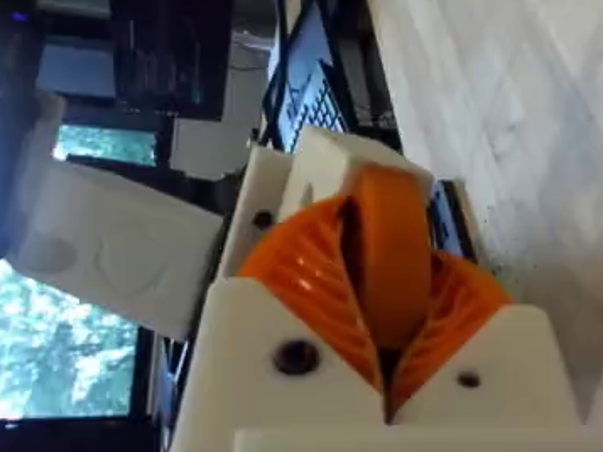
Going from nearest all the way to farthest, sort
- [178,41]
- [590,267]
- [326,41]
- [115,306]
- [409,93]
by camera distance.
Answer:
[115,306] → [590,267] → [409,93] → [326,41] → [178,41]

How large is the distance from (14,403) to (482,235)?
2.896m

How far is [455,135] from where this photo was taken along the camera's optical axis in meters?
0.477

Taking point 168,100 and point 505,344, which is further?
point 168,100

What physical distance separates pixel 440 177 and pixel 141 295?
0.299m

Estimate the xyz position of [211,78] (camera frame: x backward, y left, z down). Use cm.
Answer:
(-202.7, 28.5, -48.0)

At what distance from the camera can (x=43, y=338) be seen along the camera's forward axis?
3.027 metres

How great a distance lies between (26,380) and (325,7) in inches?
104.60

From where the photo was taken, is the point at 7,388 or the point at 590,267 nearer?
the point at 590,267

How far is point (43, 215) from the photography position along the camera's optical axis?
0.916 ft

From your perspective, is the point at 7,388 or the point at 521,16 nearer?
the point at 521,16

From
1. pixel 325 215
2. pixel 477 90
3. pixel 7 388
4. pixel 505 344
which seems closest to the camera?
pixel 505 344

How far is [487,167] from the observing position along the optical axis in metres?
0.420

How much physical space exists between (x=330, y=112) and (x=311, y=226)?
62.1 centimetres

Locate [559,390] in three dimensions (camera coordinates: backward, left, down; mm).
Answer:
(-136, -58, 37)

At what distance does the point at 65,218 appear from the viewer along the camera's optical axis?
278 millimetres

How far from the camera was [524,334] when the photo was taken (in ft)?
0.496

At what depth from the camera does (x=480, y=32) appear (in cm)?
44.3

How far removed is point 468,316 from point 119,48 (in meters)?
1.977

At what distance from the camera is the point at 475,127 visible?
1.448 ft

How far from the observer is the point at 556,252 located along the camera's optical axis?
0.336 m

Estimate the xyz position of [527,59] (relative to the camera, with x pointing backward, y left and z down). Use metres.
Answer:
(-0.376, -0.144, -0.106)
